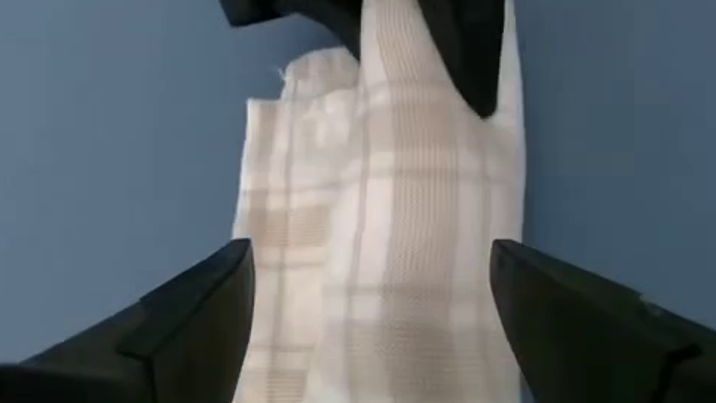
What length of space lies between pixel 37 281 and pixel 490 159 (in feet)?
0.97

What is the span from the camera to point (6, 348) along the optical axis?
0.29 m

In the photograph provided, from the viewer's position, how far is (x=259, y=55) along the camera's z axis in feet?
1.01

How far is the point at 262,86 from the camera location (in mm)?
297

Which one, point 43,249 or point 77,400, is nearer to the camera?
point 77,400

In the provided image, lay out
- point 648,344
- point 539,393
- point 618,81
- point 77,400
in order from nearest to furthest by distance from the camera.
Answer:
1. point 77,400
2. point 648,344
3. point 539,393
4. point 618,81

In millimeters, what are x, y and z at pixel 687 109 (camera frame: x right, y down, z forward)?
(138, -39, 208)

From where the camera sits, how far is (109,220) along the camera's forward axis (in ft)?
0.99

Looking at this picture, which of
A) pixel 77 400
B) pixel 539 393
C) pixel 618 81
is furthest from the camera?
pixel 618 81

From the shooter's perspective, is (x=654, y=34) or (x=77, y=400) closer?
(x=77, y=400)

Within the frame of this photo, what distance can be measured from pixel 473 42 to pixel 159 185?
214mm

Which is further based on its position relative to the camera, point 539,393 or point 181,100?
point 181,100

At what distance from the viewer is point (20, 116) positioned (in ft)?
1.26

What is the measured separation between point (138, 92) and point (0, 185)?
0.457 feet

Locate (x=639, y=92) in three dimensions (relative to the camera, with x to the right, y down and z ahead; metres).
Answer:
(0.124, -0.048, 0.217)

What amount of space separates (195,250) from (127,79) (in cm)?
16.8

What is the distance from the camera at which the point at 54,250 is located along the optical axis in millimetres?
309

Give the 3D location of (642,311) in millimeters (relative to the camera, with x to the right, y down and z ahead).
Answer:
(42, 16, 75)

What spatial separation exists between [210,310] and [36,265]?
305mm

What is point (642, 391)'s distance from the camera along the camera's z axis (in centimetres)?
6.5

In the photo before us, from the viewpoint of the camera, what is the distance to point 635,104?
0.708 ft

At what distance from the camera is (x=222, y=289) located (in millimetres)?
80

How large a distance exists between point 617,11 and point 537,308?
0.21m
